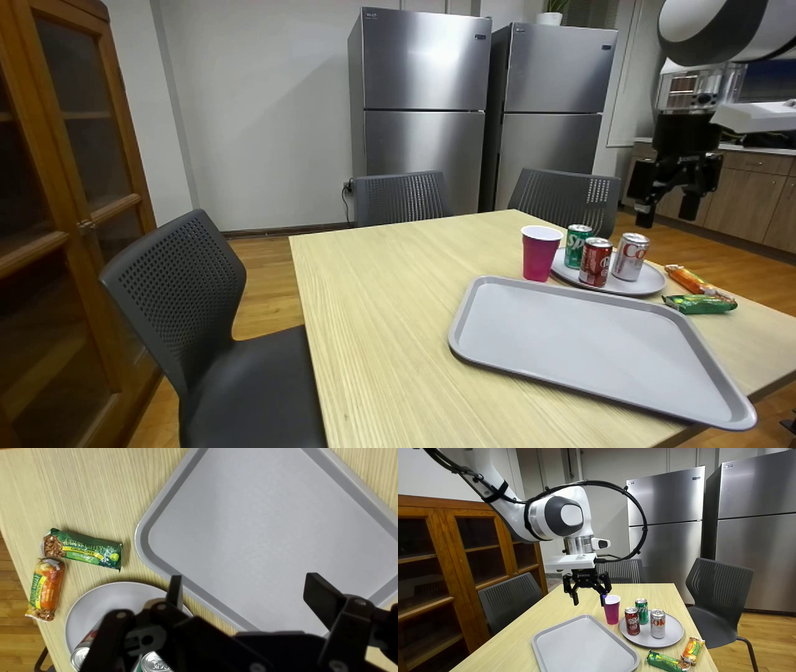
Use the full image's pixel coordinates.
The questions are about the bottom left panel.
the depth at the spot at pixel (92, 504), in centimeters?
About 36.9 cm.
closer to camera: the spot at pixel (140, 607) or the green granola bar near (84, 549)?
The green granola bar near (84, 549).
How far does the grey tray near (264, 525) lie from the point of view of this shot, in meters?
About 0.367 m.
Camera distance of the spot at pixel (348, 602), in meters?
About 0.119 m.
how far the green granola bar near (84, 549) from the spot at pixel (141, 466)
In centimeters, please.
About 16.0 cm.
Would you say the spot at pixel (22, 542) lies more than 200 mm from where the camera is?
Yes.
